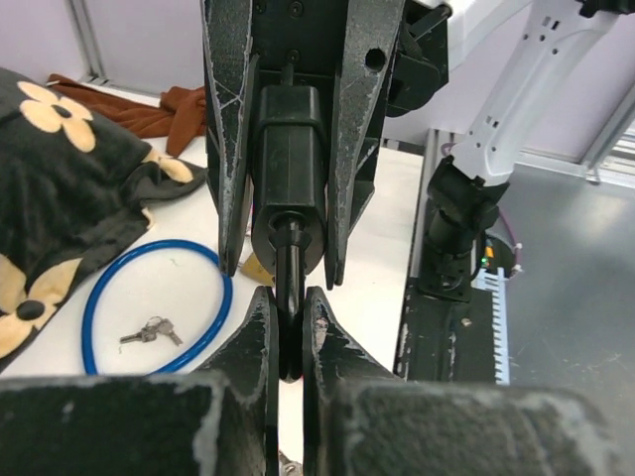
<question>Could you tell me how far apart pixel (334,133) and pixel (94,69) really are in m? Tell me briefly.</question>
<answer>Close to 0.956 m.</answer>
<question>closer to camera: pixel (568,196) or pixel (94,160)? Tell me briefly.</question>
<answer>Pixel (94,160) is closest.</answer>
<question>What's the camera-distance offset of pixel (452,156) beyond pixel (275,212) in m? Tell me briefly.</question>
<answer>Approximately 0.398 m.</answer>
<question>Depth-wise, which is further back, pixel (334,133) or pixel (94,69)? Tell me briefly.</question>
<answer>Pixel (94,69).</answer>
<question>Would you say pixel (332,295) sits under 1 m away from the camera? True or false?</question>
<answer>True.</answer>
